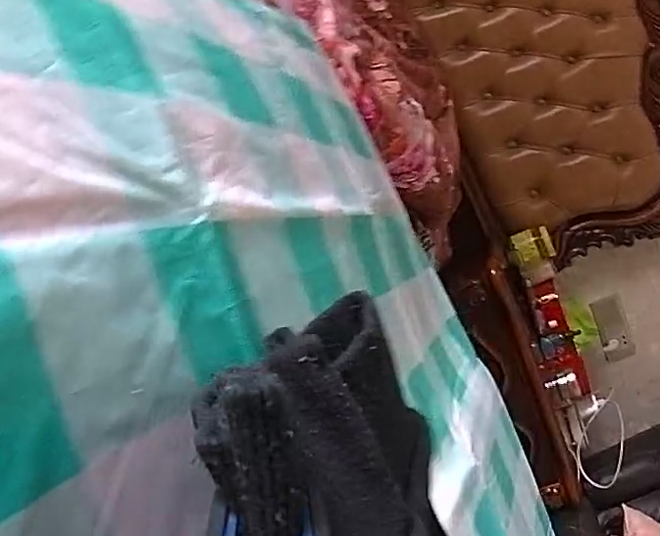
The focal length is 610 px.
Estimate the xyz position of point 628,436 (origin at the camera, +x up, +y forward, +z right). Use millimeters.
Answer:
(-454, 1542, 876)

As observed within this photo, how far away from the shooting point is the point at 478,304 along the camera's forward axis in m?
1.18

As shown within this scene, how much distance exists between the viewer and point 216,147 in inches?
10.28

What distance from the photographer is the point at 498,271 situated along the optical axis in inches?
46.01

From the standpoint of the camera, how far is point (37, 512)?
109mm

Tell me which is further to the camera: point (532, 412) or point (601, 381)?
point (601, 381)

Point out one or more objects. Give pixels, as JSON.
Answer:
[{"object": "black pants", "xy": [303, 401]}]

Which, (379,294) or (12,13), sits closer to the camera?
(12,13)

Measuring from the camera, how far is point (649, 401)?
1.53m

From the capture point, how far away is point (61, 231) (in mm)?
150

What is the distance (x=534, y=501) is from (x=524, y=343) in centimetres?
58.4

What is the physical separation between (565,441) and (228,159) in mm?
1200

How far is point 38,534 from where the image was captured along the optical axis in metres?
0.11

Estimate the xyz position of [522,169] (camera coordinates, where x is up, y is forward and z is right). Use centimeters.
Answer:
(26.0, 146.1, 48.7)

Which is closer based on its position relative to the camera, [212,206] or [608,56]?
[212,206]

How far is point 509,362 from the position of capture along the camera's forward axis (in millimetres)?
1186

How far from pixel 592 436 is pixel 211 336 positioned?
1461 millimetres

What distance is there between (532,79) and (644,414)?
3.193ft
